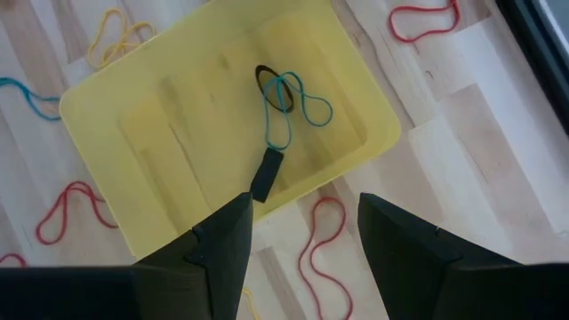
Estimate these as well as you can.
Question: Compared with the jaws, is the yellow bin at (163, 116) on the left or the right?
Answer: Left

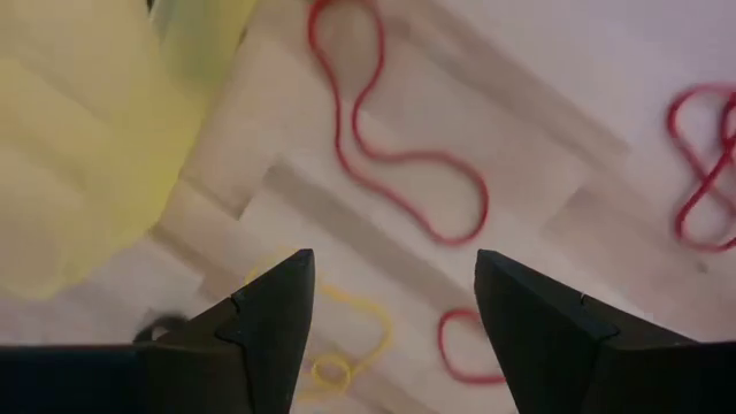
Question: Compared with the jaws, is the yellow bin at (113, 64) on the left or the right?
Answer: Left

